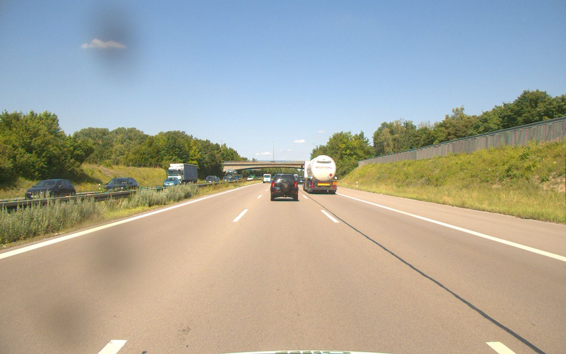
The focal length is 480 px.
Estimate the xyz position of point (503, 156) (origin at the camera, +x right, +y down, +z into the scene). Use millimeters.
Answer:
(16407, -1246, 36089)

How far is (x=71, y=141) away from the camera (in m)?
70.5

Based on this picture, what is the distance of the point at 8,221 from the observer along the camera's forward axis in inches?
425

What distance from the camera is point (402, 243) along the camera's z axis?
11.2 meters

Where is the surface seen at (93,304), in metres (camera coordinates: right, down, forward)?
(-2.28, 1.46, 5.59)

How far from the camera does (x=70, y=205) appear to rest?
14892 millimetres

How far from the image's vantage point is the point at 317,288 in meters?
6.55

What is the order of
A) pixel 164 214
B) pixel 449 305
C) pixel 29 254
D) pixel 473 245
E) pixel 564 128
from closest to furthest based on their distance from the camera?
pixel 449 305 < pixel 29 254 < pixel 473 245 < pixel 164 214 < pixel 564 128

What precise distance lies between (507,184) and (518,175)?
1.23 metres

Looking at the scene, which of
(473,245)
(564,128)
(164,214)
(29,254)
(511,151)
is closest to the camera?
(29,254)

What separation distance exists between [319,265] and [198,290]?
8.51ft

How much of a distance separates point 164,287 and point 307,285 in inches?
78.3

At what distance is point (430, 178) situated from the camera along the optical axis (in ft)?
155

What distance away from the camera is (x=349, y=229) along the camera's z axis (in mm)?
13982

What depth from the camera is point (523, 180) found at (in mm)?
29628

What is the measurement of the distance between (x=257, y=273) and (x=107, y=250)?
3800 mm

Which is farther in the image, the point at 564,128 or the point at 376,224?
the point at 564,128

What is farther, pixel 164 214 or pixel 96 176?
pixel 96 176

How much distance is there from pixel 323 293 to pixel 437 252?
4.50 metres

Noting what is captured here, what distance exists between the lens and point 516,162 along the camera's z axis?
33.1m

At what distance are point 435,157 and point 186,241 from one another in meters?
50.1

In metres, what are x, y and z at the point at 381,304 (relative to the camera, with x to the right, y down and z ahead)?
(1.14, 1.50, 5.74)

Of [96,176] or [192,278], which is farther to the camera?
[96,176]
